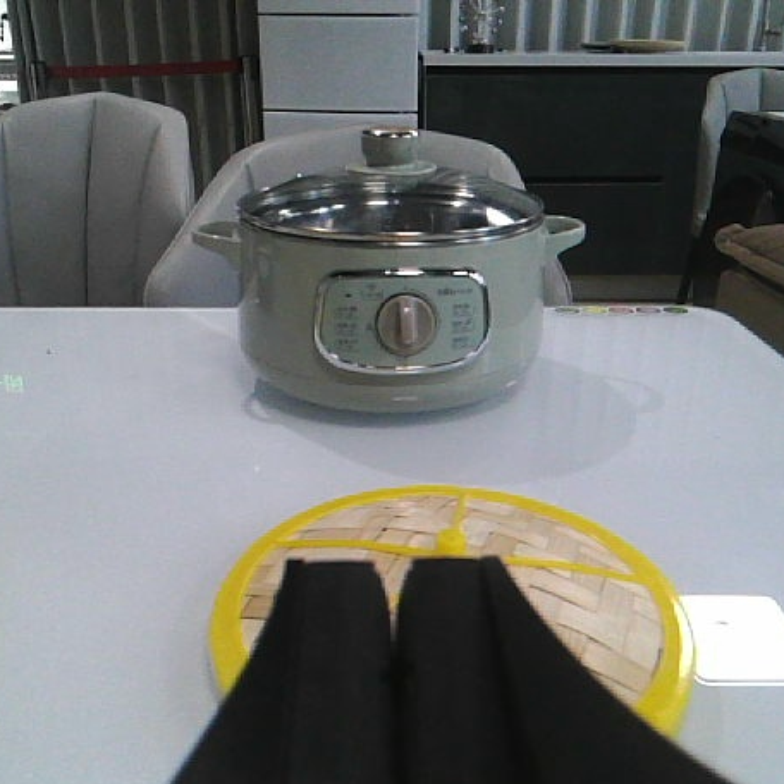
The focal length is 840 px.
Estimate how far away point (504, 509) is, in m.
0.46
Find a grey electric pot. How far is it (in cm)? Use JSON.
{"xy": [392, 270], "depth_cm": 56.1}
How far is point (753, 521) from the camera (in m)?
0.50
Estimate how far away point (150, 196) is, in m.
1.38
